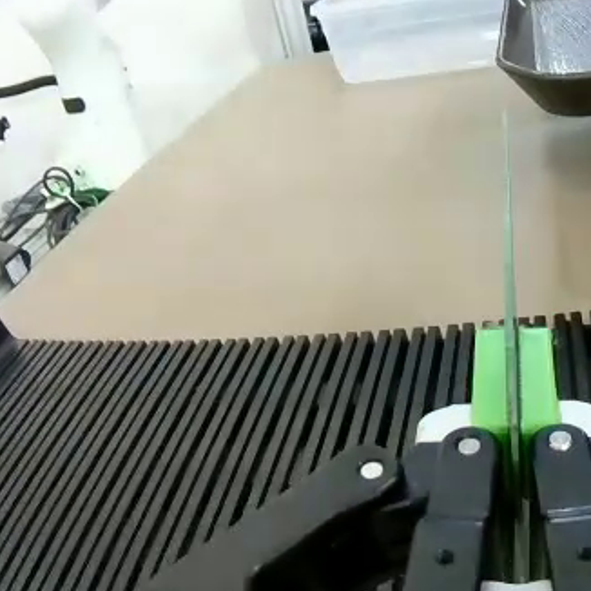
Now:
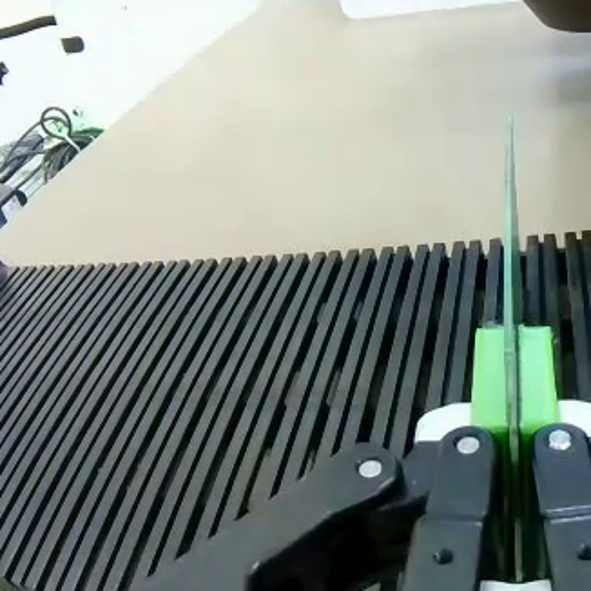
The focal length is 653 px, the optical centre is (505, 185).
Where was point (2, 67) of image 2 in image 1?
[4, 122]
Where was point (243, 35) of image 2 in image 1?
[243, 98]
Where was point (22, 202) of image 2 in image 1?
[26, 261]
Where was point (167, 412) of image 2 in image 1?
[179, 489]
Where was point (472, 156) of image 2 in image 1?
[466, 231]
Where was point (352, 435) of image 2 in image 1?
hidden
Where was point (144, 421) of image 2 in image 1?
[157, 497]
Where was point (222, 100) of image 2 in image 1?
[222, 168]
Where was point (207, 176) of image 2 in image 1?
[210, 249]
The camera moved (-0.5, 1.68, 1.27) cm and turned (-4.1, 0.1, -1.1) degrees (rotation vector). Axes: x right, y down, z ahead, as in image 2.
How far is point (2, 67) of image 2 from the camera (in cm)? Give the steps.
Match in image 1: (4, 122)
Lens distortion: too large to triangulate
Depth by eye ≈ 112.6 cm
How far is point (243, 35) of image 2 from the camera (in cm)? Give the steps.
Match in image 1: (243, 98)
Lens distortion: too large to triangulate
Depth by eye ≈ 78.8 cm
